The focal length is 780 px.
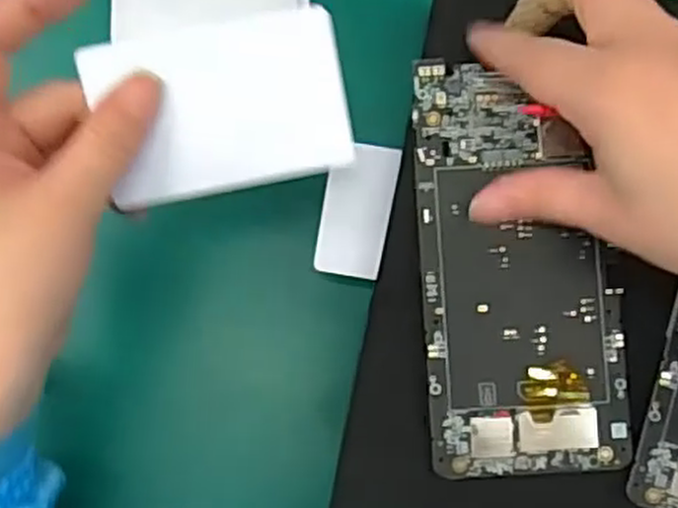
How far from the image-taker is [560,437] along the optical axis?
28.5 cm

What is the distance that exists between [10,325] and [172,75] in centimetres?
10.3

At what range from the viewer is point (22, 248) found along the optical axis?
237mm

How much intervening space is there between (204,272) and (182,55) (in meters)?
0.226

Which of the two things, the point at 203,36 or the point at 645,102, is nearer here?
the point at 645,102

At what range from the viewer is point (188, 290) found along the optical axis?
1.572ft

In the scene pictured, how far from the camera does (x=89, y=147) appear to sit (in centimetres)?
25.3

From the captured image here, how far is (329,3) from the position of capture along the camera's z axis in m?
0.389

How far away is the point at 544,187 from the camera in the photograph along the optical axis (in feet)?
0.887

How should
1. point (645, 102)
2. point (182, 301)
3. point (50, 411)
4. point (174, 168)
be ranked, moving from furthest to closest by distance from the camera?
point (182, 301), point (50, 411), point (174, 168), point (645, 102)

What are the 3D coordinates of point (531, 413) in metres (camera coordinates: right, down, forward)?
(0.071, 0.059, 0.286)

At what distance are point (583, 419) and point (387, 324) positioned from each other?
0.081 metres

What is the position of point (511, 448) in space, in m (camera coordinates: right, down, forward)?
(0.064, 0.072, 0.286)

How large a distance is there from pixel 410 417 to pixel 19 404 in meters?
0.136

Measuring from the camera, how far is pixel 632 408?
288mm

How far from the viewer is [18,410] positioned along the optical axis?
0.259m

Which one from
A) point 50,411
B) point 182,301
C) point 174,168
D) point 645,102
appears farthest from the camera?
point 182,301

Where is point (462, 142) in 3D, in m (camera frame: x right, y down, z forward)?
(0.047, -0.043, 0.299)

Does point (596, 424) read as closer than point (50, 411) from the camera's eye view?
Yes

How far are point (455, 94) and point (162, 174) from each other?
0.114 metres

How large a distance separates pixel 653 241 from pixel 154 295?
0.304m

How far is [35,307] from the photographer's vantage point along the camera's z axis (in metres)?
0.248

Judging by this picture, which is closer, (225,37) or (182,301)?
(225,37)
